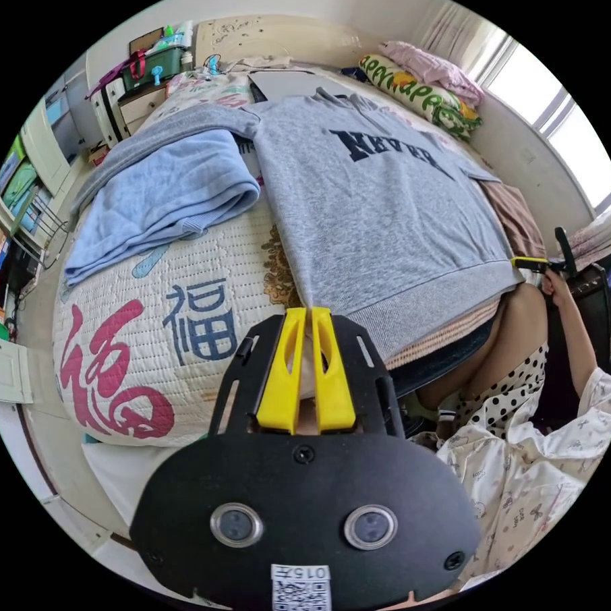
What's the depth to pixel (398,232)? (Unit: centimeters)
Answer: 28.1 centimeters
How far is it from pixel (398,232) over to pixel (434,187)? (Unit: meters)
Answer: 0.268 meters
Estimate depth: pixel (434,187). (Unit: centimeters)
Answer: 36.1 centimeters
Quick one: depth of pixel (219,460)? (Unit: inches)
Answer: 1.7 inches
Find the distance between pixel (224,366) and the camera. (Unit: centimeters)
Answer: 20.1 centimeters
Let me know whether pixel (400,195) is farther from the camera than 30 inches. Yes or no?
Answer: no
